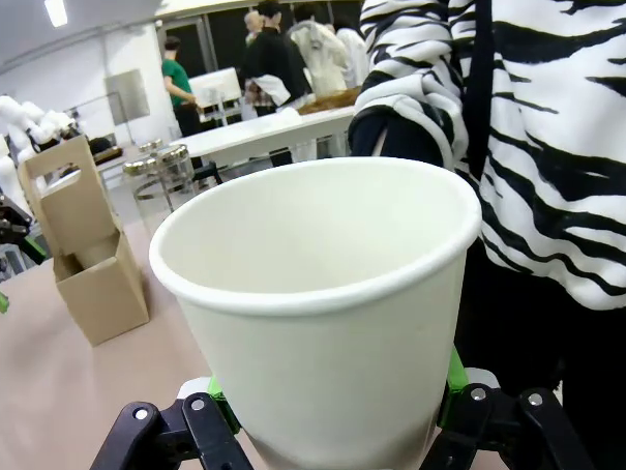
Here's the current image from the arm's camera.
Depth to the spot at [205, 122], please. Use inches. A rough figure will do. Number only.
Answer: 174
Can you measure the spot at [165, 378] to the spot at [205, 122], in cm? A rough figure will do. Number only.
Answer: 454
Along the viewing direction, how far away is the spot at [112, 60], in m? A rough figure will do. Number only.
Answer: 5.10
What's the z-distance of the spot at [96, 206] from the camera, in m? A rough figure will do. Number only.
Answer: 0.42
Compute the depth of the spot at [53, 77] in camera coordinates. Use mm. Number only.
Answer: 4618
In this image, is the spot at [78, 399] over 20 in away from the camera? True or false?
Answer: false
